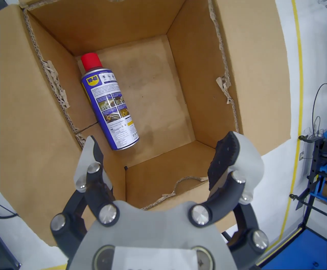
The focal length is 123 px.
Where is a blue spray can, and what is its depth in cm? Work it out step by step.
Position in the image: (109, 102)
Edges: (87, 53), (127, 148)
Size in pixels = √((127 - 87)² + (148 - 53)²) = 103 px
Real size ≈ 19.3 cm
Distance = focal length · real size / size in pixels = 123 · 19.3 / 103 = 23.0 cm
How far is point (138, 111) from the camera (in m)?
0.306
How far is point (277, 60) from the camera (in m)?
0.188
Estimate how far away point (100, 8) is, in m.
0.151
